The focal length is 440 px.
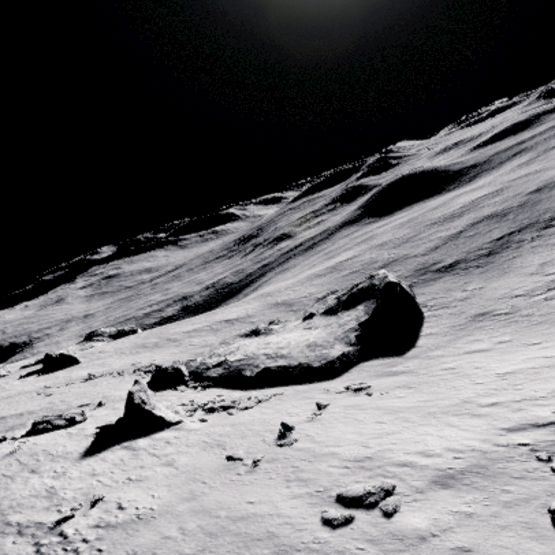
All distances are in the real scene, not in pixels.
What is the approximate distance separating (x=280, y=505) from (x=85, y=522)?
7574 mm

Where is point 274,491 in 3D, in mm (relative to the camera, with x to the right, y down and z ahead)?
(-112, 8296, 16154)

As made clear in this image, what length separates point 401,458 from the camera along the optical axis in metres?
16.8

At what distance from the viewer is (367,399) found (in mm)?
25450

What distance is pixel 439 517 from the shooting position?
1277 centimetres

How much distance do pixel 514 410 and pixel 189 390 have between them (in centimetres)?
2589

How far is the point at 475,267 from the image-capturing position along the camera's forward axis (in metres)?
54.6

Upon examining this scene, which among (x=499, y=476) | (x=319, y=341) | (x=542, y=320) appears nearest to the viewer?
(x=499, y=476)

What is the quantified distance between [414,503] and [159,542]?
343 inches

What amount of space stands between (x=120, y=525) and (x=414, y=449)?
38.8ft

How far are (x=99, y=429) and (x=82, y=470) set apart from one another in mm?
5691

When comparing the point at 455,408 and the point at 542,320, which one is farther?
the point at 542,320

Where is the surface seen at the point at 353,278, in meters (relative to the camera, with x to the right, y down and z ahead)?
(13.23, 0.54, 75.06)

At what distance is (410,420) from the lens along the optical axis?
20554 mm

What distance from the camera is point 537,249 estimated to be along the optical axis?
50103mm

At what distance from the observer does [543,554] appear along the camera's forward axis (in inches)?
413

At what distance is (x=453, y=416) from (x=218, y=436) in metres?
12.1

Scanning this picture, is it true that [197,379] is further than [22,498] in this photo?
Yes

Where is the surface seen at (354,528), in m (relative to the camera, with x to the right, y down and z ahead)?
(2.45, 7.98, 13.04)

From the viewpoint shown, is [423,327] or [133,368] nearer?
[423,327]

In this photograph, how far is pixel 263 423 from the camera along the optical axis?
24166mm

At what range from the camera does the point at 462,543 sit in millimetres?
11450

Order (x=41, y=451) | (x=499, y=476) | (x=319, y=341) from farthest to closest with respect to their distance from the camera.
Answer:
1. (x=319, y=341)
2. (x=41, y=451)
3. (x=499, y=476)
